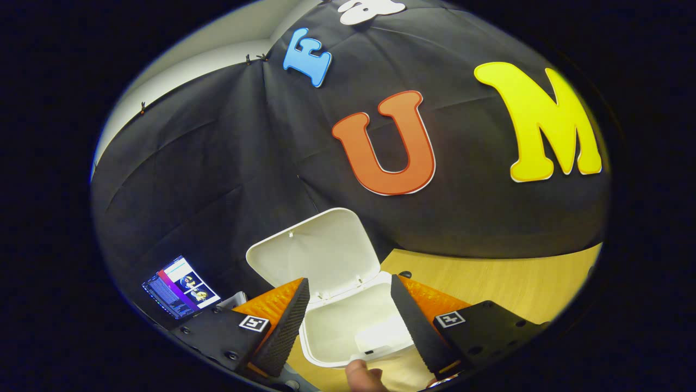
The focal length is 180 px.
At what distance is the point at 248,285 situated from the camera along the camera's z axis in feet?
2.657

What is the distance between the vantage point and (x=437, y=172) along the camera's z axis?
0.404 metres

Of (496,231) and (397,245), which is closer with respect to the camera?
(496,231)

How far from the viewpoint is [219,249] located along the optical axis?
0.762 metres

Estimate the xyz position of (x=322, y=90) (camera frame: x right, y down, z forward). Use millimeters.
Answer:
(-88, -423, 478)

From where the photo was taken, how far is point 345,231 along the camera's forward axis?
25.5cm

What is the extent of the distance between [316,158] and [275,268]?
0.517 m

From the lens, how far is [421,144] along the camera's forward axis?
393mm

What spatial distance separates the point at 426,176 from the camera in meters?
0.433

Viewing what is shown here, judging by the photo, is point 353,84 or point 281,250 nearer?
point 281,250

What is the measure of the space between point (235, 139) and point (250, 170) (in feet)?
0.628

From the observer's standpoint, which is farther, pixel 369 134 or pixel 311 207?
pixel 311 207

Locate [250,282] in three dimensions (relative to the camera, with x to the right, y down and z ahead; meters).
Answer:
(-0.591, 0.558, 0.827)

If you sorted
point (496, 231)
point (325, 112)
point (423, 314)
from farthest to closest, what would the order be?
point (325, 112) > point (496, 231) > point (423, 314)

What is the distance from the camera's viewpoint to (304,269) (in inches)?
10.26

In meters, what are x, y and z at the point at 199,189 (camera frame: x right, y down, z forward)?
(-0.761, -0.064, 0.645)

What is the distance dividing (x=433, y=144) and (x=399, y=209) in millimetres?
267

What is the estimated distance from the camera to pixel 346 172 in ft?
2.013

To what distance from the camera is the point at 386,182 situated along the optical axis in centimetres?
53.2

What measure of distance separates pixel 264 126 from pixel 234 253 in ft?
2.542

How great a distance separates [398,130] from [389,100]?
9.6 cm

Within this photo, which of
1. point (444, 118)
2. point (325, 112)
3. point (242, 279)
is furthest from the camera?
point (242, 279)

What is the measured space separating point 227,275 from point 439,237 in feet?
3.607
